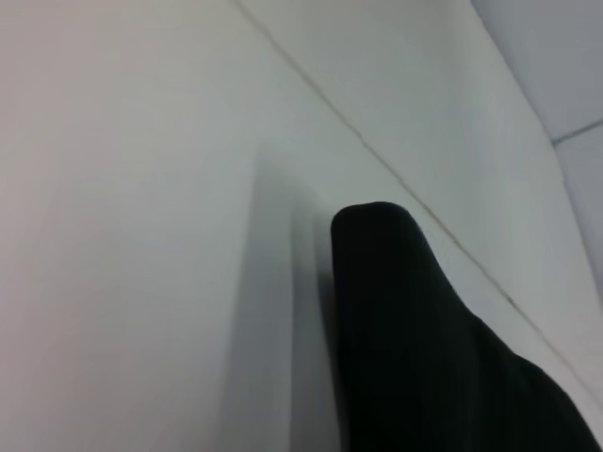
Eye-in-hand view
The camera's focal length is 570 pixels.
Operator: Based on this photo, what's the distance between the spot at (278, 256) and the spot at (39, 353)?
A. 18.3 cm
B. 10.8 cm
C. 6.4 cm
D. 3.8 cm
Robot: B. 10.8 cm
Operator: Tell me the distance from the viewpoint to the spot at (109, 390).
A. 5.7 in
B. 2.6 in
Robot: A. 5.7 in
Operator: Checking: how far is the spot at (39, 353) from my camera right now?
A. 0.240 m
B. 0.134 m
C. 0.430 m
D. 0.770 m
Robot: B. 0.134 m
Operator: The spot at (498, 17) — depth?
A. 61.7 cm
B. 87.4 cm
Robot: B. 87.4 cm
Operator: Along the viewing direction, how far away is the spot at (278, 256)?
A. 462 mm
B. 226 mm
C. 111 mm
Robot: B. 226 mm
